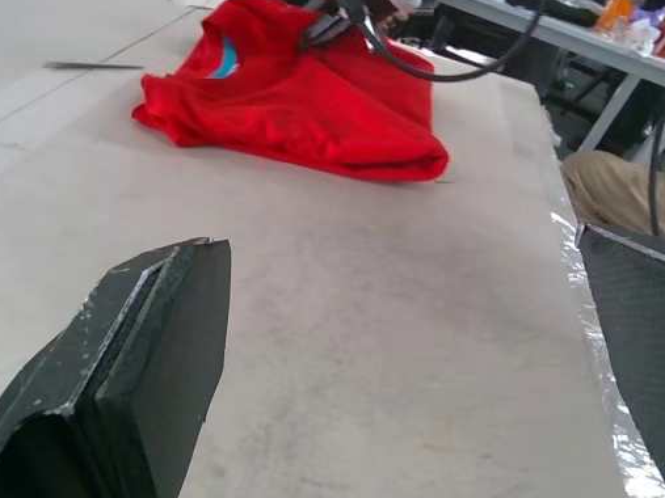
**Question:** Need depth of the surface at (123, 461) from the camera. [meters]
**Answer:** ~0.063 m

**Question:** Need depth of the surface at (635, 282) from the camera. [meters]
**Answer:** ~0.081 m

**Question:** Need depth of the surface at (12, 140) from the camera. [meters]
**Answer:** ~0.297 m

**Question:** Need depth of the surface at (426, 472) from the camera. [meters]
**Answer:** ~0.203 m

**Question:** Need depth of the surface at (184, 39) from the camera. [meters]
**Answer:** ~0.474 m

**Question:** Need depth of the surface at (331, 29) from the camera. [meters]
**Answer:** ~0.428 m

